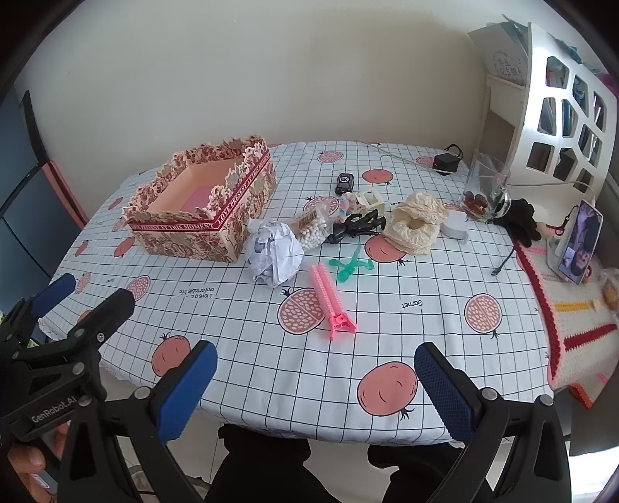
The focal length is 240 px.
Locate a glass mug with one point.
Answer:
(484, 190)

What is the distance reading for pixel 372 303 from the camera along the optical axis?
30.7 cm

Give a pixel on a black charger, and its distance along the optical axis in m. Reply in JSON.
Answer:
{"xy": [445, 163], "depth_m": 0.456}

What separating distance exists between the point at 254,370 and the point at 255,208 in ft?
0.924

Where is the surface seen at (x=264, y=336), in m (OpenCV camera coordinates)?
(-0.062, 0.081, 0.292)

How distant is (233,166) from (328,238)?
30.3 cm

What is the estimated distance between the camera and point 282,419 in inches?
8.96

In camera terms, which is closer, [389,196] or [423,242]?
[423,242]

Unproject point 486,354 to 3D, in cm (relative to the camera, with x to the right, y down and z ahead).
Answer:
(22.8, 10.6, 23.9)

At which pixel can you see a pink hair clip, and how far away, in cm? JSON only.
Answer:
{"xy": [329, 298], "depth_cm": 29.5}

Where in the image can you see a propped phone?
[580,244]

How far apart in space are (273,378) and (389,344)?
0.144m

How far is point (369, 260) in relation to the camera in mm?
347

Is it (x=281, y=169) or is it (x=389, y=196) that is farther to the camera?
(x=281, y=169)

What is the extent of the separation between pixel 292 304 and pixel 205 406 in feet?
0.591

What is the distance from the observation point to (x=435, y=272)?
32.4cm

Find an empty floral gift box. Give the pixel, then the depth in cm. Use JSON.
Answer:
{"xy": [186, 240], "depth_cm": 34.3}

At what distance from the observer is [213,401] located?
0.795ft

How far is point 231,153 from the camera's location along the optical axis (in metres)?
0.451

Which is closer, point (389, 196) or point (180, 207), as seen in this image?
point (389, 196)

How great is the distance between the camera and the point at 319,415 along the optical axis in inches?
8.97

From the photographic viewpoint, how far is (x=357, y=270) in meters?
0.341

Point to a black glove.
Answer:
(522, 224)
